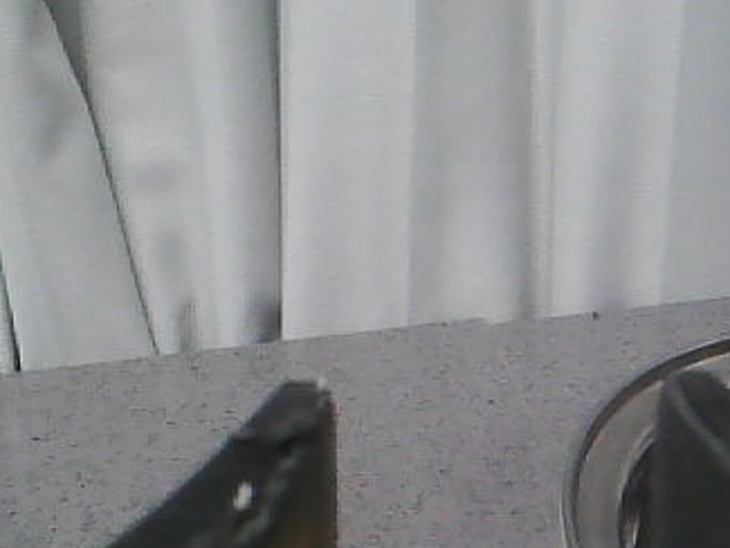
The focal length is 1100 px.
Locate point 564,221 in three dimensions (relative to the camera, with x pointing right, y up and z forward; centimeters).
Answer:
(13.1, 3.4, 71.7)

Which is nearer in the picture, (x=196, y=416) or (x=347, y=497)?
(x=347, y=497)

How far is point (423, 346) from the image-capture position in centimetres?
70.6

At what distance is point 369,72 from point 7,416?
0.918 ft

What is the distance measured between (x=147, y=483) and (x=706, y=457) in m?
0.524

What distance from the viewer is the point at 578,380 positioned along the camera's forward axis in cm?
65.8

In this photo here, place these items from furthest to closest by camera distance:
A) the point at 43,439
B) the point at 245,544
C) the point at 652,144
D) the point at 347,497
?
the point at 652,144 → the point at 43,439 → the point at 347,497 → the point at 245,544

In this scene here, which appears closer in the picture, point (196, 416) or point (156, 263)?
point (196, 416)

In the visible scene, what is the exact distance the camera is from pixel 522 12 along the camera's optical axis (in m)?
0.671

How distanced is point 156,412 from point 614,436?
348mm

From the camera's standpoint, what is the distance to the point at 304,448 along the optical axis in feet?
0.327

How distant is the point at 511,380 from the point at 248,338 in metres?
0.173

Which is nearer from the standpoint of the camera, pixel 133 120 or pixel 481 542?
pixel 481 542

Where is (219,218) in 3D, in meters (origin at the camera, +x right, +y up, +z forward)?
(-0.088, 0.034, 0.685)

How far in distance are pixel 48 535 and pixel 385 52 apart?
0.307 meters

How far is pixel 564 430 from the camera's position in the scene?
61.0 cm

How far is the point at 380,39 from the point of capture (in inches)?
24.96

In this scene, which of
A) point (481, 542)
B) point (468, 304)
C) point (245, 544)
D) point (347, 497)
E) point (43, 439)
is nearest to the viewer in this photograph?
point (245, 544)

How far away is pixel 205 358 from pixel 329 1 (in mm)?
235

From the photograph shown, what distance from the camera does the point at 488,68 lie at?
0.664 m

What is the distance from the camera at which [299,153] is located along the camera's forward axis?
2.190ft

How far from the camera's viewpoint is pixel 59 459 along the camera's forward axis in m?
0.619

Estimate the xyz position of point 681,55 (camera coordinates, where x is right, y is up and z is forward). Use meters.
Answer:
(0.193, 0.133, 0.653)
